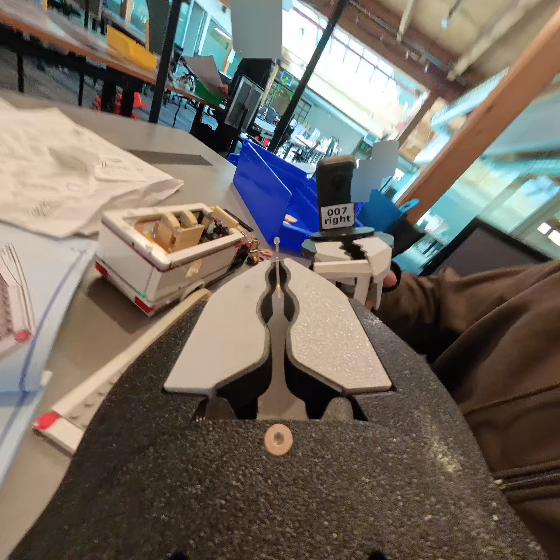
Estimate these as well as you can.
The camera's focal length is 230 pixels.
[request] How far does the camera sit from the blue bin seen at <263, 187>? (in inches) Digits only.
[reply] 18.3
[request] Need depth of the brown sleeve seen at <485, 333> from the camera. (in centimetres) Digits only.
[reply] 30.6
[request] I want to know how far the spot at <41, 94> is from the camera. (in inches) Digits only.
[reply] 89.5
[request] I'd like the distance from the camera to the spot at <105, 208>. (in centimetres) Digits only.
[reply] 24.6
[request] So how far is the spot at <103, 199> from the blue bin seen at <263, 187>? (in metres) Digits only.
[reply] 0.286
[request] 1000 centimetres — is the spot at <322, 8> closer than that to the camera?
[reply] Yes
